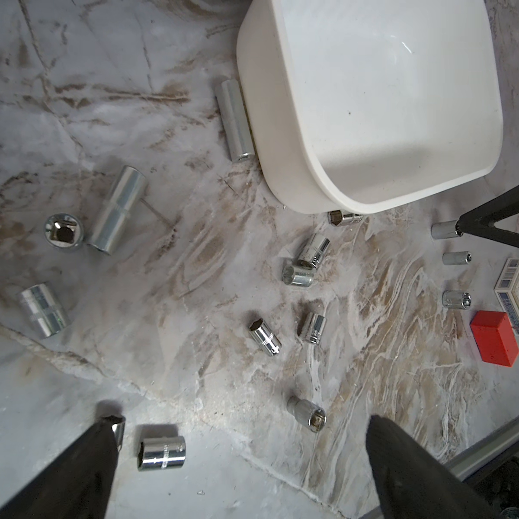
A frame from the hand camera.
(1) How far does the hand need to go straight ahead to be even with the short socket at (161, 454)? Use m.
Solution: 0.044 meters
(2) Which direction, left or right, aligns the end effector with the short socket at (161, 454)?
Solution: left
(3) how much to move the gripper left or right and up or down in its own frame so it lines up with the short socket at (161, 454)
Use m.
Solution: 0.047 meters left, 0.078 meters down
